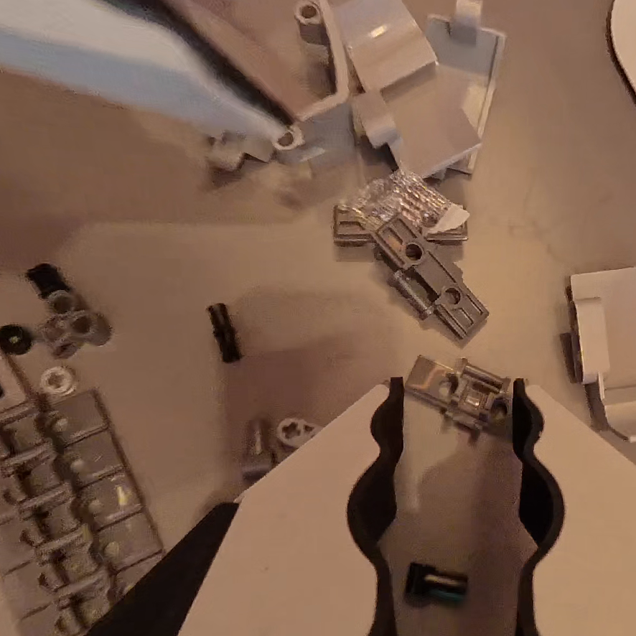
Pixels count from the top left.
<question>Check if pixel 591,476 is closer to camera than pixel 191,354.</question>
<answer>Yes</answer>
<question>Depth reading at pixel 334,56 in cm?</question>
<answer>Around 17.5 centimetres</answer>
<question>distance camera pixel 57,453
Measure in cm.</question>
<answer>Around 17.0 centimetres</answer>
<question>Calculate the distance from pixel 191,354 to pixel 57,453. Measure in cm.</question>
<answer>Around 4.2 centimetres</answer>
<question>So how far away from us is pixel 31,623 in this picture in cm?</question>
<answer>Around 15.6 centimetres</answer>
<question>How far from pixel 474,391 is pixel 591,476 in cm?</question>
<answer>Around 7.1 centimetres</answer>
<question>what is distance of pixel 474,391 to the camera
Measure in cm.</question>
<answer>Around 15.8 centimetres</answer>
